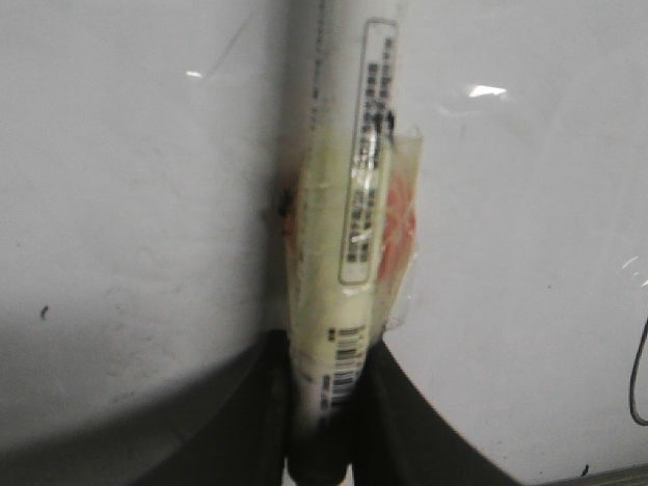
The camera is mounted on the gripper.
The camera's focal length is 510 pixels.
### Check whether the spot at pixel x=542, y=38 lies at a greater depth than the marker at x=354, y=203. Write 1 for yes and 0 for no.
1

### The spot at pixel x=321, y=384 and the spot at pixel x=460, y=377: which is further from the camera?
spot at pixel x=460, y=377

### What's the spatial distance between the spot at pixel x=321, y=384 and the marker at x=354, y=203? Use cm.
3.4

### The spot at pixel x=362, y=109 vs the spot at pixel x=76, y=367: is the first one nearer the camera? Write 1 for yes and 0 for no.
1

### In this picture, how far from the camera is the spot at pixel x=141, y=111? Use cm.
9.6

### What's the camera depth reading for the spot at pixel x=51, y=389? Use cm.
11.1

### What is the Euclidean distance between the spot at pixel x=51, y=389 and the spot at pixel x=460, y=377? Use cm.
10.4

